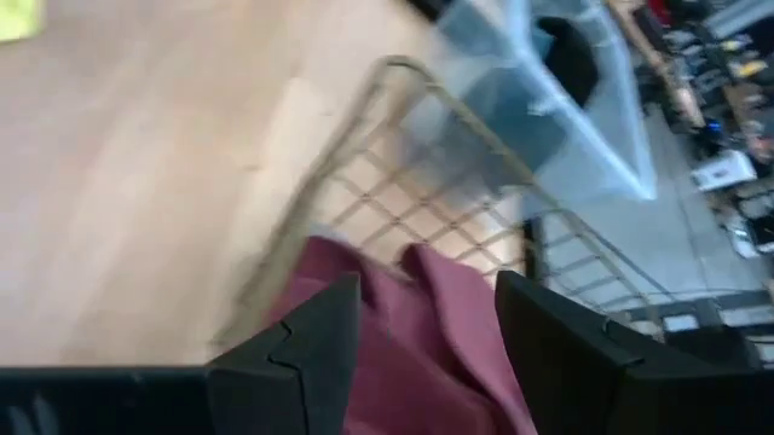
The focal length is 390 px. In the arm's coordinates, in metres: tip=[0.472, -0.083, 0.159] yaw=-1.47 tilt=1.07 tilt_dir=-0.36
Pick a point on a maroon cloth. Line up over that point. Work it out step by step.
Maroon cloth: pixel (433, 382)
Going straight down, the gripper lands at: (234, 364)
Offset right in the image ≈ 0.065 m
Offset up in the image ≈ -0.013 m
Image right, in the arm's axes = (cos(yaw), sin(yaw)) = (cos(-1.47), sin(-1.47)) = (0.101, -0.995)
Image up, in the arm's axes = (-sin(yaw), cos(yaw)) = (0.995, 0.101)
Move = offset right * image right + offset up * image up = 0.065 * (0.101, -0.995) + (-0.013) * (0.995, 0.101) = (-0.006, -0.066) m
New position = tip + move = (0.472, -0.083) + (-0.006, -0.066) = (0.466, -0.149) m
Length of the move = sqrt((-0.006)^2 + (-0.066)^2) = 0.066 m
Lined up before the move (within 0.02 m)? 0.066 >= 0.02, so no
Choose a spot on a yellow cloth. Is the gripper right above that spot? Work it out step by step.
Yellow cloth: pixel (28, 25)
Going straight down, the gripper lands at: (234, 364)
Offset right in the image ≈ -0.143 m
Offset up in the image ≈ 0.144 m
Image right, in the arm's axes = (cos(yaw), sin(yaw)) = (cos(-1.47), sin(-1.47)) = (0.101, -0.995)
Image up, in the arm's axes = (-sin(yaw), cos(yaw)) = (0.995, 0.101)
Move = offset right * image right + offset up * image up = -0.143 * (0.101, -0.995) + 0.144 * (0.995, 0.101) = (0.129, 0.157) m
New position = tip + move = (0.472, -0.083) + (0.129, 0.157) = (0.601, 0.074) m
Length of the move = sqrt(0.129^2 + 0.157^2) = 0.203 m
Lined up (within 0.02 m)? 0.203 >= 0.02, so no
